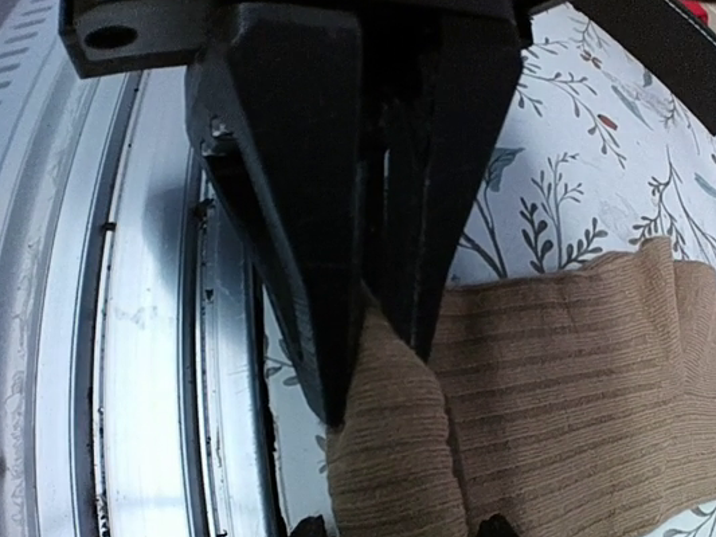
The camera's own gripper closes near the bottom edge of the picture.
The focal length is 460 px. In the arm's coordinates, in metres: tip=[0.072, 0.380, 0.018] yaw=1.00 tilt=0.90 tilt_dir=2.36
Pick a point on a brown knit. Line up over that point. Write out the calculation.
Brown knit: at (623, 392)
Where the gripper would land: (403, 536)
Error right in the picture: about 0.067 m
Error up in the picture: about 0.033 m
Picture right, in the arm's axes = (cos(yaw), sin(yaw)) = (cos(1.00), sin(1.00)) = (0.540, 0.841)
Picture up, in the arm's axes = (-sin(yaw), cos(yaw)) = (-0.841, 0.540)
Move = error right * picture right + error up * picture up = 0.067 * (0.540, 0.841) + 0.033 * (-0.841, 0.540) = (0.008, 0.074) m
New position = tip + move = (0.072, 0.380) + (0.008, 0.074) = (0.080, 0.454) m
Distance to move = sqrt(0.008^2 + 0.074^2) = 0.074 m
Lined up before moving (within 0.02 m)? 0.074 >= 0.02, so no
